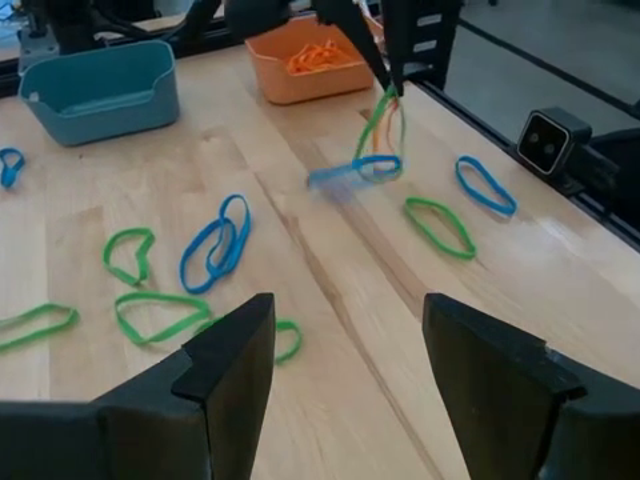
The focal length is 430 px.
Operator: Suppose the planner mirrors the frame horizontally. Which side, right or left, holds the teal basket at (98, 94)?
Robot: right
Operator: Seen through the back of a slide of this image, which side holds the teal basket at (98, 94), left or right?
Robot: right
